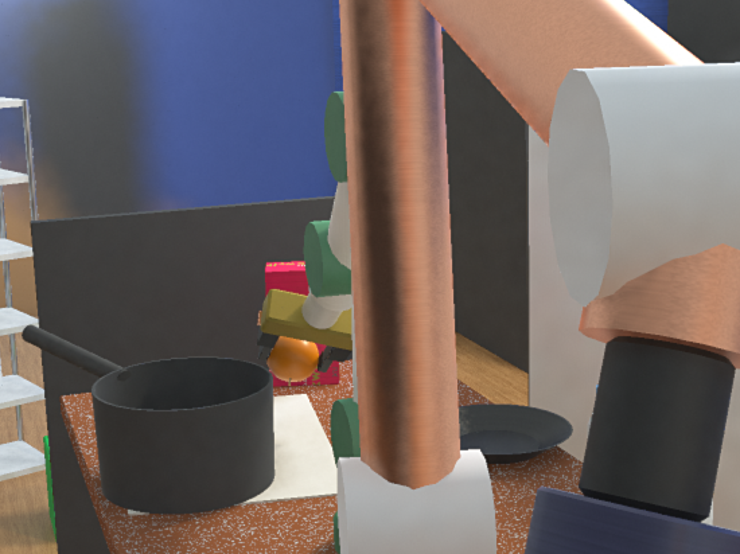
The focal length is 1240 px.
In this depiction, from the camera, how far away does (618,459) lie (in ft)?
1.565

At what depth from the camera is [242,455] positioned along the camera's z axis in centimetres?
132.3

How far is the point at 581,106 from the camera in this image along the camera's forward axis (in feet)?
1.613

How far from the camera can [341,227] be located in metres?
1.237

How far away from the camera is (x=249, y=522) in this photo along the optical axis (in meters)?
1.288

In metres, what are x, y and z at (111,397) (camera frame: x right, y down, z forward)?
(-0.296, 0.138, 1.417)

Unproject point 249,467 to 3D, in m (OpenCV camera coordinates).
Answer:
(-0.129, 0.204, 1.333)

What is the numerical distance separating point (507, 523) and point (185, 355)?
2.602ft

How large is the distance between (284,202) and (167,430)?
70.7cm

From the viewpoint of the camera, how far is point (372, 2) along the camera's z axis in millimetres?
869

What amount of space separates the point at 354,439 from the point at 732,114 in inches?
28.62

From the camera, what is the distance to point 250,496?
1342 millimetres

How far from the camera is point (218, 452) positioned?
1.303 meters

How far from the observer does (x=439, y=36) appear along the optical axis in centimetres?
89.2

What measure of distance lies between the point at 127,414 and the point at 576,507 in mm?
878

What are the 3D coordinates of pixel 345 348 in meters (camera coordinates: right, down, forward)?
(-0.030, 0.085, 1.476)
